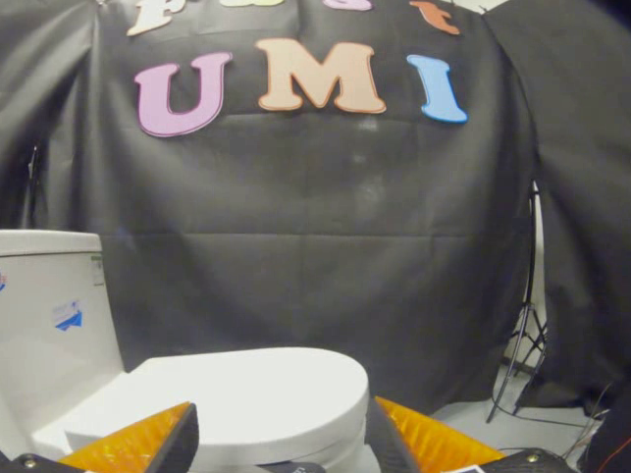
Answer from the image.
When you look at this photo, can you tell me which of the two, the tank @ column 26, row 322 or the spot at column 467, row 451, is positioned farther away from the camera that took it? The tank @ column 26, row 322
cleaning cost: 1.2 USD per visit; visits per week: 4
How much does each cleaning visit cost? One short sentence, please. Each cleaning visit costs 1.2 USD.
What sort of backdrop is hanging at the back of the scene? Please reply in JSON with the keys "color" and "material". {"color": "black", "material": "cloth-like sheet"}
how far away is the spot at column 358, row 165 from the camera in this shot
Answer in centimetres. 84.3 centimetres
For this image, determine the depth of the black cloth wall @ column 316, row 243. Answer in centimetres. 80.0 centimetres
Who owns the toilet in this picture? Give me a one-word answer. Unknown
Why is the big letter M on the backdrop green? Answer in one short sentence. The letter M isn't green; it's a peach or light orange color.
